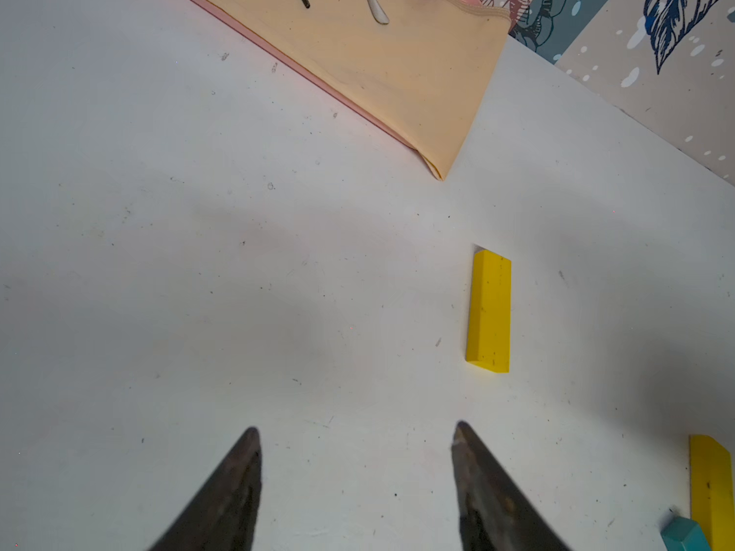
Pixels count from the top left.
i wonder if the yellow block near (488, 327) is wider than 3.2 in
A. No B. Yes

A

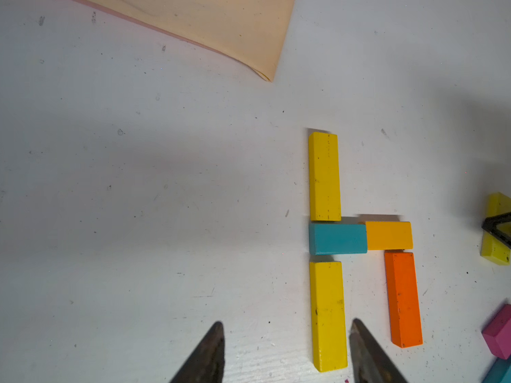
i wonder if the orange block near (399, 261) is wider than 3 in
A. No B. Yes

A

